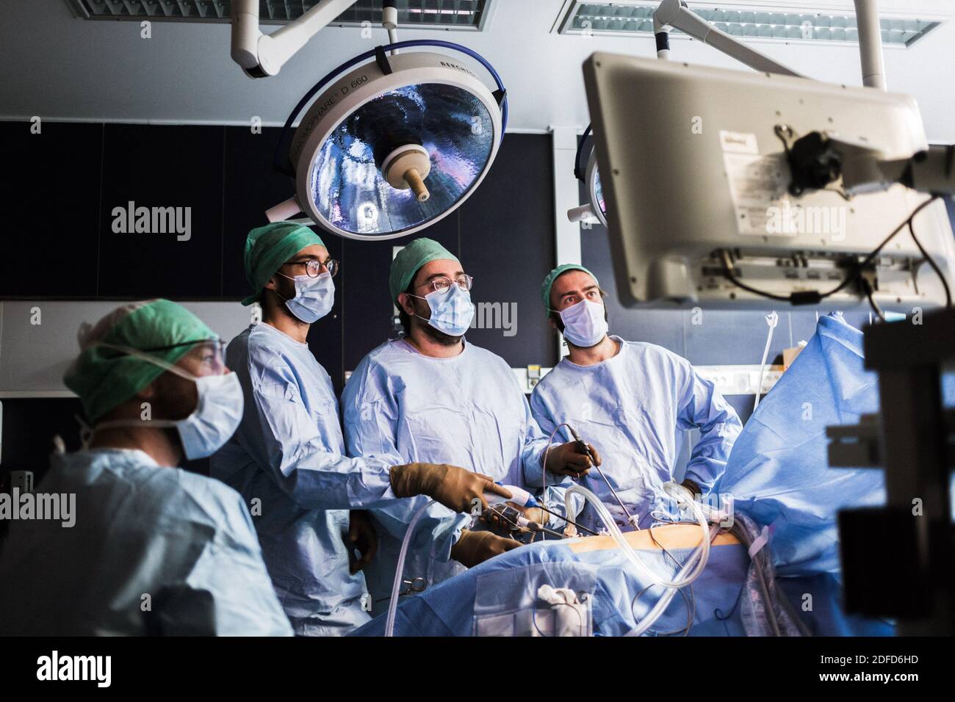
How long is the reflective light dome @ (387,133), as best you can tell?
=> 0.46 m end to end.
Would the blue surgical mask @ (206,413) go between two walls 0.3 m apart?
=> Yep
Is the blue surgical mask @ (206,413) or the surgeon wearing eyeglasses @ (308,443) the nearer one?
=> the blue surgical mask
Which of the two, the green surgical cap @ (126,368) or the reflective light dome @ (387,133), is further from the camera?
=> It's the reflective light dome.
